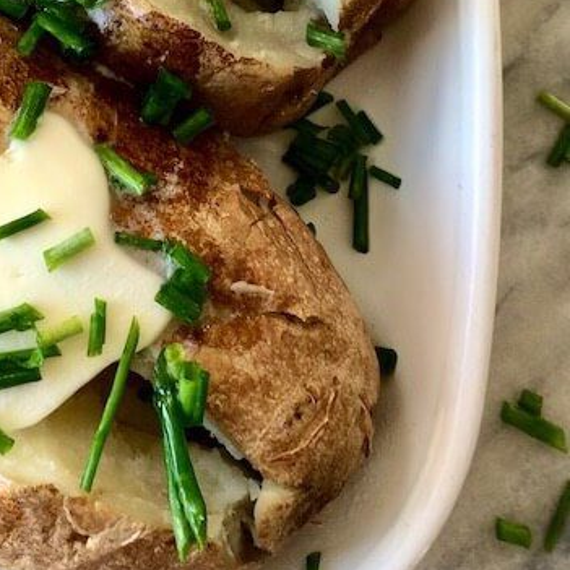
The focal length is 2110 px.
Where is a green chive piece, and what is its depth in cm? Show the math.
Pixel: (111, 408)
Opposite edges: (83, 491), (137, 322)
Apparent size = √((137 − 83)² + (491 − 322)²) = 177 px
Physical size ≈ 3.1 cm
Depth = focal length × physical size ÷ apparent size = 2110 × 3.1 ÷ 177 = 37.0 cm
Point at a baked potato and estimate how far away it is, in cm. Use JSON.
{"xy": [49, 257], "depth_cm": 36.5}
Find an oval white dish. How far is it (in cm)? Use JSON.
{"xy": [400, 93], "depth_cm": 41.7}
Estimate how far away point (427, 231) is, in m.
0.41
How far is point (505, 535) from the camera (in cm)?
42.5
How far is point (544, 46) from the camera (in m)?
0.43
